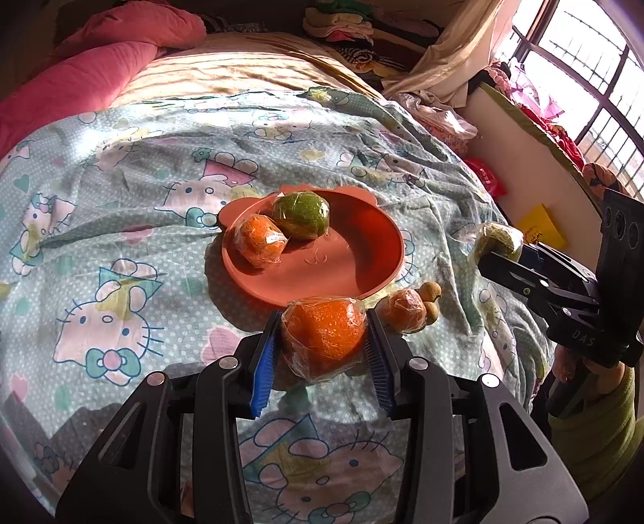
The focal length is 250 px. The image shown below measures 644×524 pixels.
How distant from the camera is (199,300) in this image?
169mm

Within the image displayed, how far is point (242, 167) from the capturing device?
247 millimetres

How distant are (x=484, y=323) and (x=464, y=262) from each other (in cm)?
8.4

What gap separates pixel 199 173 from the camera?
0.229 metres

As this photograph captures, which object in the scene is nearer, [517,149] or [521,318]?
[521,318]

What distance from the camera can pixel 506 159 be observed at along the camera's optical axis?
1.149m

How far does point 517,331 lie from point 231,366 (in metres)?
0.340

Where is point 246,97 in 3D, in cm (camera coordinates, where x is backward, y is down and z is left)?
(-37.5, -29.5, 13.8)

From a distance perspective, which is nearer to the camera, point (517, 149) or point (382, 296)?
point (382, 296)

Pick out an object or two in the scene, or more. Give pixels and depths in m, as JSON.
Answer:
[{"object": "orange", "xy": [324, 337], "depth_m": 0.092}]

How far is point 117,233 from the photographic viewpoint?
0.173 metres

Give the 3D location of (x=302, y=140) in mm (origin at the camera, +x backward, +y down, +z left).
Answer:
(-325, -167, 27)

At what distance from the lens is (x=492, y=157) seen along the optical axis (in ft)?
4.056

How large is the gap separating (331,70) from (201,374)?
84.2cm

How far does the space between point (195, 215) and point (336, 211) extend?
0.141 metres

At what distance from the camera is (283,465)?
123 millimetres

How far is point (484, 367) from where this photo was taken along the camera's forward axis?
203 millimetres

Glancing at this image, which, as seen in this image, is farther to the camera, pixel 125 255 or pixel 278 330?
pixel 125 255
